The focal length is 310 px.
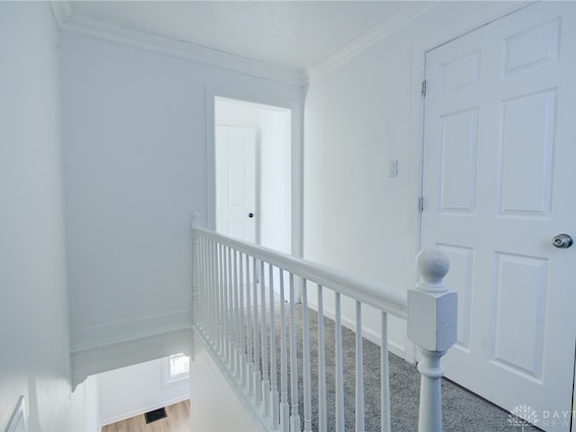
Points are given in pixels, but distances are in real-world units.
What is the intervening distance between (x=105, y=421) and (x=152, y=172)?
442 cm

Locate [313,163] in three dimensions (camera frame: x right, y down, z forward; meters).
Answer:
(0.24, -0.48, 2.85)

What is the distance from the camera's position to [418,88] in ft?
6.02

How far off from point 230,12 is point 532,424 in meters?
2.74

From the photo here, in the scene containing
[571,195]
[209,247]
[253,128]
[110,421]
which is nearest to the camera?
[571,195]

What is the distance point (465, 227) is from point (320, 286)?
3.47 feet

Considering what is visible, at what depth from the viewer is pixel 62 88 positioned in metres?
2.11

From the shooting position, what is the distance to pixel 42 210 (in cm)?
147

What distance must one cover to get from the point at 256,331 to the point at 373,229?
112 centimetres

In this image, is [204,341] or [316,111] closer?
[204,341]

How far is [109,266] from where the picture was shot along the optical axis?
7.55 ft

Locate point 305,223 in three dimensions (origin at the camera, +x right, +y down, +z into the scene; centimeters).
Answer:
(18, 7, 298)

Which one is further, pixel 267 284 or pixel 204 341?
pixel 267 284

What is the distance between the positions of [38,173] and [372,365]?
204cm

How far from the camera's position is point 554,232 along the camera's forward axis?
1.29 metres

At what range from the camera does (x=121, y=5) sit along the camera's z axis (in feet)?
6.45

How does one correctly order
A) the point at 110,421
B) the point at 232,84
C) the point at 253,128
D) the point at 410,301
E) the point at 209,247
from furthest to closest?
the point at 110,421 → the point at 253,128 → the point at 232,84 → the point at 209,247 → the point at 410,301

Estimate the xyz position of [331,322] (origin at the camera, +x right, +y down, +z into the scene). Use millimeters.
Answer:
(362, 889, 2571)

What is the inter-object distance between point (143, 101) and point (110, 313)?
1.59 meters

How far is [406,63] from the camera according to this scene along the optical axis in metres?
1.91

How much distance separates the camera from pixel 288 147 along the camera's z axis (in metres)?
3.05

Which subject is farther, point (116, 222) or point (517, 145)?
point (116, 222)

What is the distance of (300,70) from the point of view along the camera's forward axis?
286 cm
